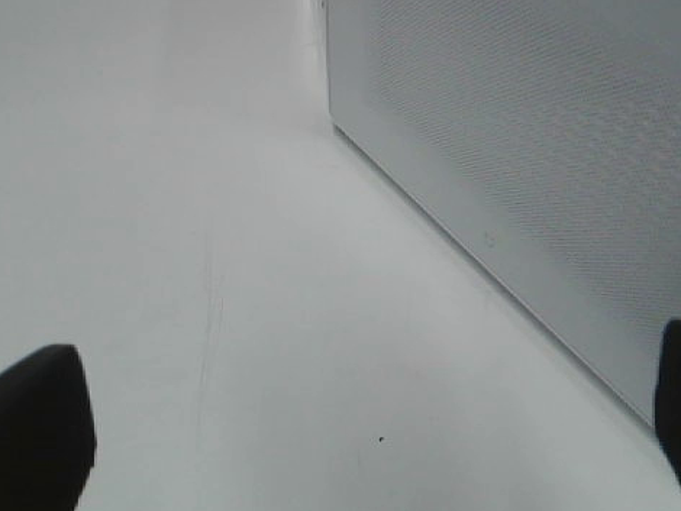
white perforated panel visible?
yes
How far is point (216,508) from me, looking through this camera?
354 mm
